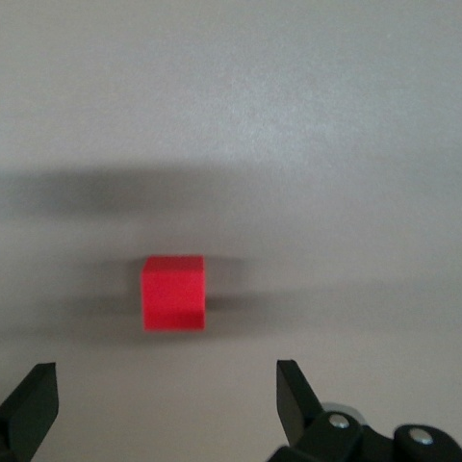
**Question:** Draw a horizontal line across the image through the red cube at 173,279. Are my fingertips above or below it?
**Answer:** In the image, the fingertips are below the red cube at 173,279.

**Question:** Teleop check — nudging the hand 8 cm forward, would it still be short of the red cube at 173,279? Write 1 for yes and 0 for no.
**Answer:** 0

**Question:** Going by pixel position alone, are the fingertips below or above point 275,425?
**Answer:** The fingertips appear above point 275,425 in the 2D image.

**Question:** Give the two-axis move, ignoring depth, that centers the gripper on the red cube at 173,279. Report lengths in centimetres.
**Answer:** It needs 0.2 cm to the right and 3.1 cm up.

